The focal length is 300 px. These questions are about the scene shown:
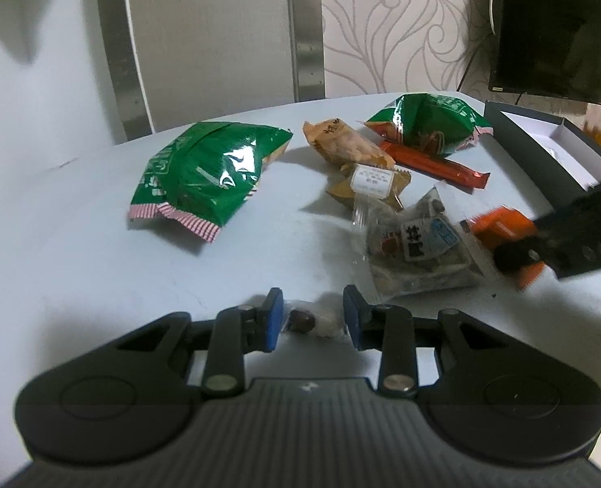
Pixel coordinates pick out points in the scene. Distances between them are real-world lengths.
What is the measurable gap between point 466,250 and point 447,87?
667mm

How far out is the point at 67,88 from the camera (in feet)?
1.309

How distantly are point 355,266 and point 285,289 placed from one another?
48mm

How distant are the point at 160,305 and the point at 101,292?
56 mm

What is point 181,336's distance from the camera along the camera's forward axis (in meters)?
0.082

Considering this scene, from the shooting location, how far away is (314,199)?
0.251m

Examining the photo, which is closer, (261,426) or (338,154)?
(261,426)

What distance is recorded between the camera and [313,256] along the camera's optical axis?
0.664 ft

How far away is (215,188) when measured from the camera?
207 millimetres

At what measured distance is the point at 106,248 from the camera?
21.9cm

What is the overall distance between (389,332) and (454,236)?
4.84 inches

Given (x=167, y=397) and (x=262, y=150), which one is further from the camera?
(x=262, y=150)

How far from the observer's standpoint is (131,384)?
0.057 metres

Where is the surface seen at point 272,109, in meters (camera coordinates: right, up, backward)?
(-0.045, 0.210, -0.441)

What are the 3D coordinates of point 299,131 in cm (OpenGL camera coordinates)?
(-0.2, 14.2, -36.3)

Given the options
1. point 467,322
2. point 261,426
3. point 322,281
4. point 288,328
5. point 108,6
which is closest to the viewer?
point 261,426

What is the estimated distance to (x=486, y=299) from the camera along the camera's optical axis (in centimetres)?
16.2
